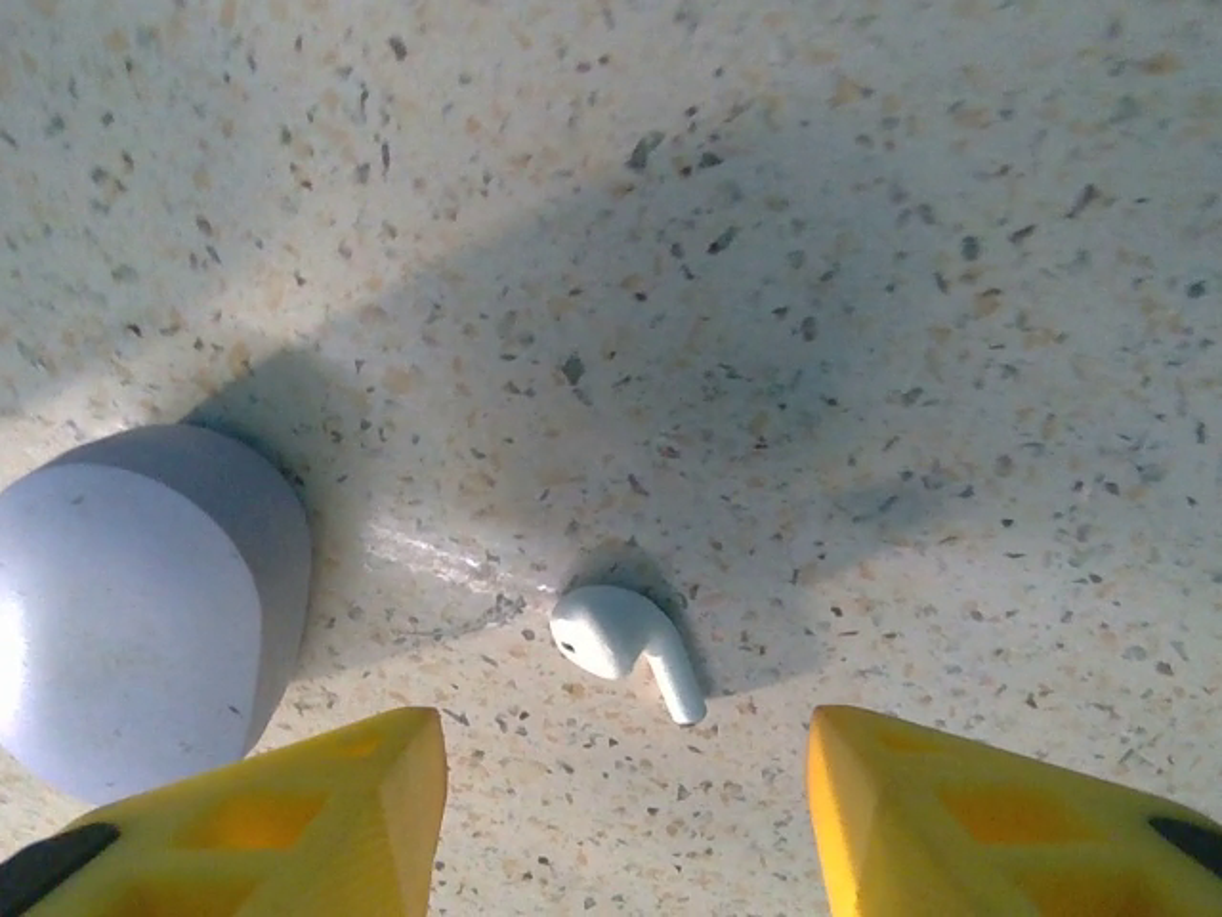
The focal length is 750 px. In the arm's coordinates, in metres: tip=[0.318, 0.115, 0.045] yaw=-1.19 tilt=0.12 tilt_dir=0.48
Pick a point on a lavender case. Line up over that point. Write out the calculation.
Lavender case: at (134, 621)
Where the gripper would land: (625, 636)
Gap right in the picture ≈ -0.066 m
Gap up in the picture ≈ 0.011 m
Picture right, in the arm's axes = (cos(yaw), sin(yaw)) = (cos(-1.19), sin(-1.19)) = (0.372, -0.928)
Picture up, in the arm's axes = (-sin(yaw), cos(yaw)) = (0.928, 0.372)
Move = gap right × picture right + gap up × picture up = -0.066 × (0.372, -0.928) + 0.011 × (0.928, 0.372) = (-0.014, 0.065) m
New position = tip + move = (0.318, 0.115) + (-0.014, 0.065) = (0.304, 0.180) m
Distance to move = √((-0.014)² + 0.065²) = 0.066 m
Lined up already (within 0.02 m)? 0.066 ≥ 0.02, so no
